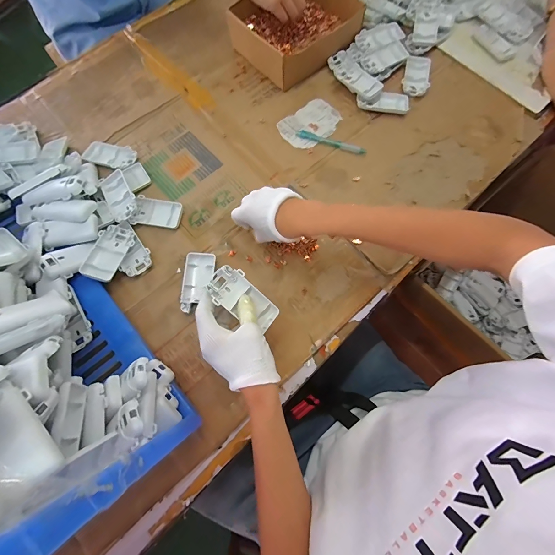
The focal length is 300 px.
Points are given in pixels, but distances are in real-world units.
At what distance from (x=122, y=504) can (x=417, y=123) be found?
2.491 ft

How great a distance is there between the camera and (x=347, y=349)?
635 millimetres

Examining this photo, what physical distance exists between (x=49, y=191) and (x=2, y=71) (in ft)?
5.500

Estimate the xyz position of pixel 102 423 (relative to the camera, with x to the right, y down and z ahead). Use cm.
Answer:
(-19.5, 16.3, 33.5)

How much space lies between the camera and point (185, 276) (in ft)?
1.531

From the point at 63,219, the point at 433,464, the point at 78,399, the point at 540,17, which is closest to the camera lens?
the point at 433,464

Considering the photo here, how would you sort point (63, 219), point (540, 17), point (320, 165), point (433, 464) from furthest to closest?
point (540, 17) → point (320, 165) → point (63, 219) → point (433, 464)

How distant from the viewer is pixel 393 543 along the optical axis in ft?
0.807

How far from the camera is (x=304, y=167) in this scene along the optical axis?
53.4 cm

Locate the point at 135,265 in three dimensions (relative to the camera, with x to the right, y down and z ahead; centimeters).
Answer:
(-22.6, -1.9, 47.8)

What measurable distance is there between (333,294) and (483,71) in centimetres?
53.8

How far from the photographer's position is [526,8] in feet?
1.991

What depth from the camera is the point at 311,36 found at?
2.004 ft

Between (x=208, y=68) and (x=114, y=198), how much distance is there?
335mm

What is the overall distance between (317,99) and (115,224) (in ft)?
1.419

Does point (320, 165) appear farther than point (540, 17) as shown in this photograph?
No

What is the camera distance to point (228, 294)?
38.2 centimetres

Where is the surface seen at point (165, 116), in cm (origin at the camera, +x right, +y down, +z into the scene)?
(-20.9, -30.3, 56.3)

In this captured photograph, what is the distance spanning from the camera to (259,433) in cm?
32.7

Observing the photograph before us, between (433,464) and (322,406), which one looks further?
(322,406)

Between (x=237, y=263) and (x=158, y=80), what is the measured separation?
413mm

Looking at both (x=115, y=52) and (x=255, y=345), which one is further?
(x=115, y=52)

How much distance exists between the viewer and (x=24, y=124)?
559mm
